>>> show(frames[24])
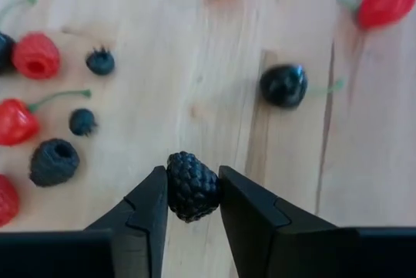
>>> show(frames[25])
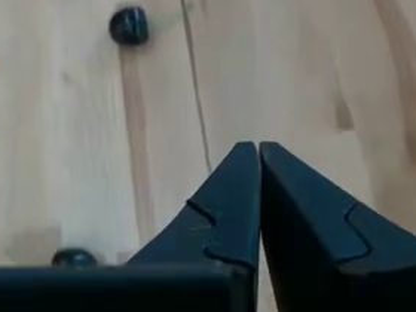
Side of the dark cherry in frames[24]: right.
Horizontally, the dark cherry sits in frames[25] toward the left.
